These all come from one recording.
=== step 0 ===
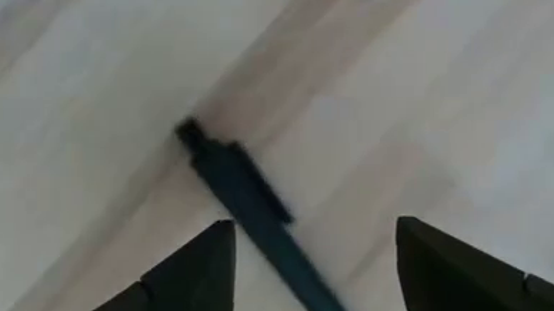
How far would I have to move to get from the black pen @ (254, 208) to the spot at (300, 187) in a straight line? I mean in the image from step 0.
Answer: Just about 0.6 inches.
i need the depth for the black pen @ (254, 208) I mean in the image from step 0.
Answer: Looks like 5.0 inches.
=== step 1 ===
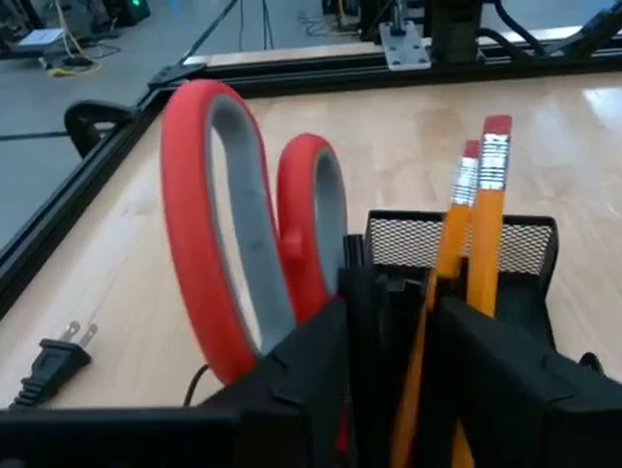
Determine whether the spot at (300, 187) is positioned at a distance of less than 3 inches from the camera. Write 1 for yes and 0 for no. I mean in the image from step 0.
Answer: 0
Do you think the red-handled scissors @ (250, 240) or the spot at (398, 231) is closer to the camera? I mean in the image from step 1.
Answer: The red-handled scissors @ (250, 240), I think.
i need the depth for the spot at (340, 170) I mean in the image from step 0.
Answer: Around 5.4 inches.
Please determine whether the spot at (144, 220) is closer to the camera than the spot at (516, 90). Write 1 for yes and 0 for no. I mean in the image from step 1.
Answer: 1
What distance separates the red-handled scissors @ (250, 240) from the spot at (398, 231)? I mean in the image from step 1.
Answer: approx 6.1 inches
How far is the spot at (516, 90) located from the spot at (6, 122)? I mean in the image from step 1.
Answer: Best guess: 122.6 inches.
